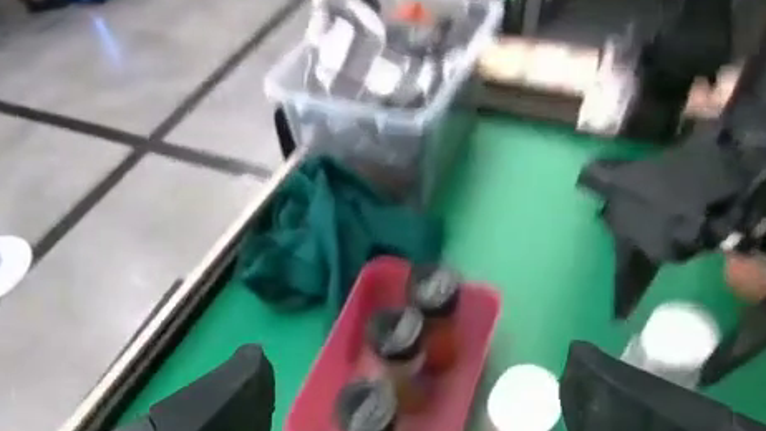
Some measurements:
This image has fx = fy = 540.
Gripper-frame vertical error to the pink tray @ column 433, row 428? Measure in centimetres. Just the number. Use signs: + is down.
22.1
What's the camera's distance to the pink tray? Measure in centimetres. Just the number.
45.9
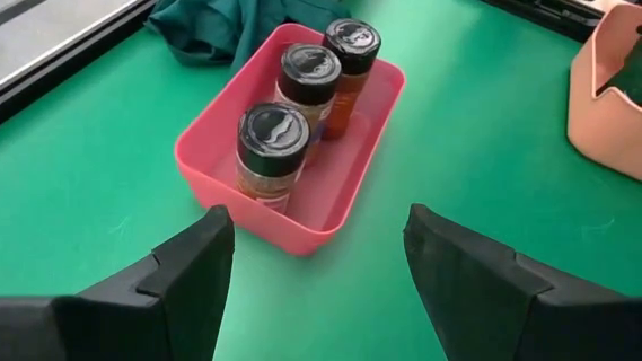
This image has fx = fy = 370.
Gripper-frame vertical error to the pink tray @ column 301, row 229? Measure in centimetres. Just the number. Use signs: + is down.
6.5
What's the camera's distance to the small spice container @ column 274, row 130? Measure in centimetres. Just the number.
21.9
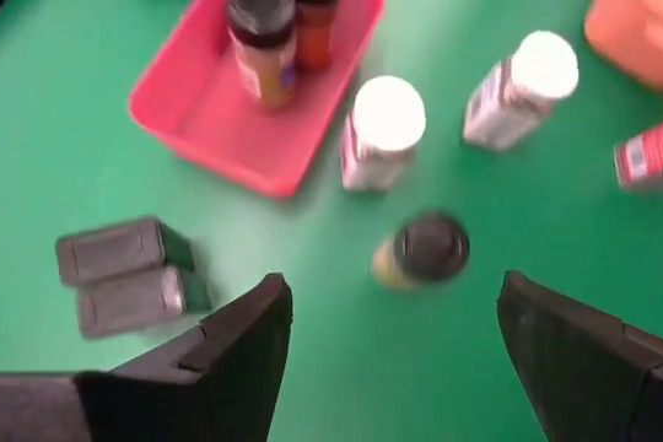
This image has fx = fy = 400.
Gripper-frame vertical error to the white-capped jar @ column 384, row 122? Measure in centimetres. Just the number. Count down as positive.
-3.1
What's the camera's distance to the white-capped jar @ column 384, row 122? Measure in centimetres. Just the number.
25.0
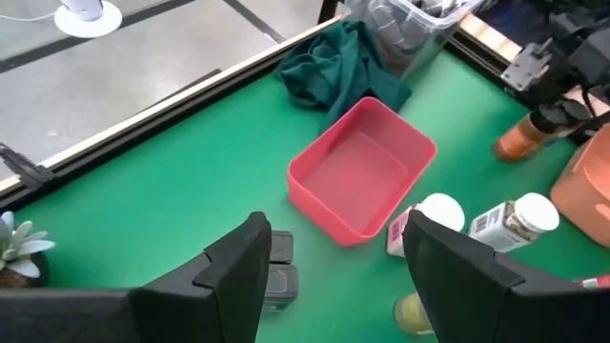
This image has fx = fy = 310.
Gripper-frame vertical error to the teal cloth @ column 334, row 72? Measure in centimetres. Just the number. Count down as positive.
-4.1
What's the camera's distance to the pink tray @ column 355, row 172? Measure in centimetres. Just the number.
45.1
